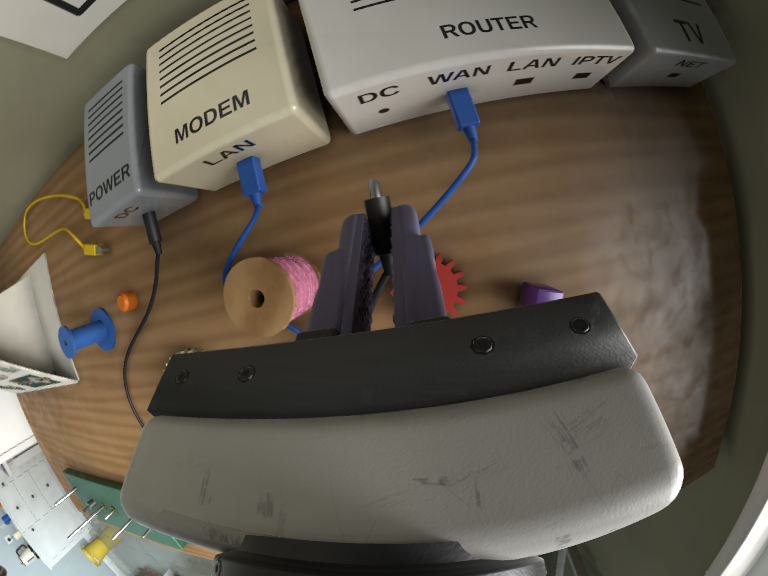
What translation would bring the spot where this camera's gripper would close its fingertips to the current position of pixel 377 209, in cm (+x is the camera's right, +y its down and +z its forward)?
(-0.2, -0.7, -0.8)

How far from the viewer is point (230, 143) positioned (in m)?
0.163

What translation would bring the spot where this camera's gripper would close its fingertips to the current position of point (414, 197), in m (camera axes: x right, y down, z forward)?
(0.022, -0.036, 0.075)

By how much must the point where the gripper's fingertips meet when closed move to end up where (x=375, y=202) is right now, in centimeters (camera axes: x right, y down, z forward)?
(-0.3, -1.0, -0.9)

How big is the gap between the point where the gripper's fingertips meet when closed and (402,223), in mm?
24

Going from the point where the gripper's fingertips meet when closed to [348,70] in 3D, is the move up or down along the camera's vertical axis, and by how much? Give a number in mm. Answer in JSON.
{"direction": "up", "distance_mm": 87}

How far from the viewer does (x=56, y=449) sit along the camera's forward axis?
0.371 metres

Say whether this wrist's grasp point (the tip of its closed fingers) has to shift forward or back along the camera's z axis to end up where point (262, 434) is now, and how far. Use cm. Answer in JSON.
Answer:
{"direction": "back", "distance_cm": 9.7}

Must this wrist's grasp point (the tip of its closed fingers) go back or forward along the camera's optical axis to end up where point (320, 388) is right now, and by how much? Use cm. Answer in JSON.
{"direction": "back", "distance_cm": 9.0}

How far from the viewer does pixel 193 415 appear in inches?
2.39

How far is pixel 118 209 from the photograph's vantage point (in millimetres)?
178

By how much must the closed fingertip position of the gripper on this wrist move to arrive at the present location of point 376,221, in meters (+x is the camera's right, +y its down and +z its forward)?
(-0.003, -0.002, -0.007)

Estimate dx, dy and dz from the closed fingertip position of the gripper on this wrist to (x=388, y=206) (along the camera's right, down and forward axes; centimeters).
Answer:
(0.3, -0.9, -0.7)

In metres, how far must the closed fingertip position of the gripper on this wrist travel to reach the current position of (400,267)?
0.049

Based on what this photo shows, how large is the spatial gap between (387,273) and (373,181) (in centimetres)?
4.3

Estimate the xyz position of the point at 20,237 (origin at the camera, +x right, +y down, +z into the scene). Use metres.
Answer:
(-0.606, -0.084, 0.293)

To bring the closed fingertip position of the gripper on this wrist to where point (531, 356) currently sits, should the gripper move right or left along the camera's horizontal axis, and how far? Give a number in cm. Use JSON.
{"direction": "right", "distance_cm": 2.8}

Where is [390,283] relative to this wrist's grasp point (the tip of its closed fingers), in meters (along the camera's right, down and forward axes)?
(0.005, 0.025, 0.087)
